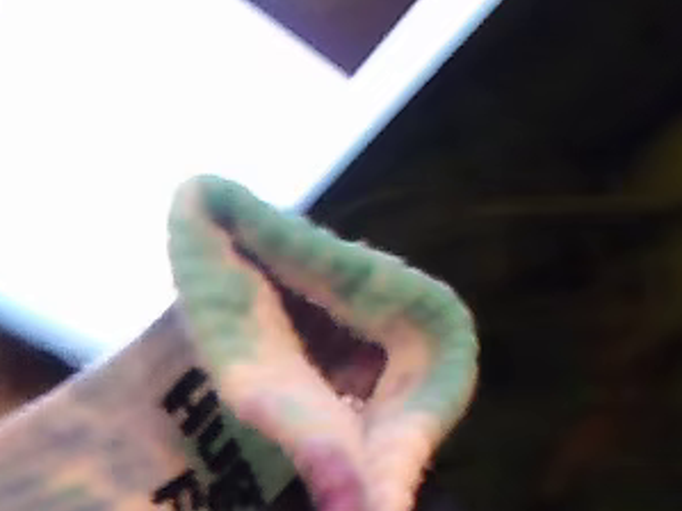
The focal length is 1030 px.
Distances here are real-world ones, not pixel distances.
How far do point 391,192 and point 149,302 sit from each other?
91 mm

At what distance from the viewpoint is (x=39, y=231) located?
33.4 cm

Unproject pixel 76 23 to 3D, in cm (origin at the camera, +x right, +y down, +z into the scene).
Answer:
(-7.4, -6.4, 28.9)

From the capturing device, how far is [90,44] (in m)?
0.293

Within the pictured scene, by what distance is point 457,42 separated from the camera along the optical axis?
0.998 ft

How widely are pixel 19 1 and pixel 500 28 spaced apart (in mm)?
137

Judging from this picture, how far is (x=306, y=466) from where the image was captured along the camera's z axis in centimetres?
10.7

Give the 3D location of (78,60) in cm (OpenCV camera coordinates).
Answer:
(-7.5, -5.6, 29.6)

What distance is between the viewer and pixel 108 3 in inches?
11.25

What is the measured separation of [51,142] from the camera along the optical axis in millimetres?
313

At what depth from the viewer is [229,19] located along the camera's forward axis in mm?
289

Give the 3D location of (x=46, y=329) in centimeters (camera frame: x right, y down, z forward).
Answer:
(-10.3, 2.6, 36.4)

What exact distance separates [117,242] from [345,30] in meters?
0.105

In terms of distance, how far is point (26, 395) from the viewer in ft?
1.449

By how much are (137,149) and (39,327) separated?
8.8 centimetres

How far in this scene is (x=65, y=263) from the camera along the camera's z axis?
0.344 m
